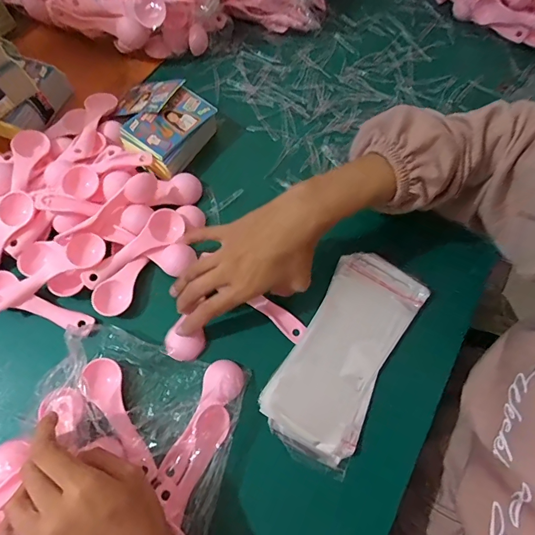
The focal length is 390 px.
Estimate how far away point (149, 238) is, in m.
0.382
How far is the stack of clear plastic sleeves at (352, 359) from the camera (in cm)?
36.9
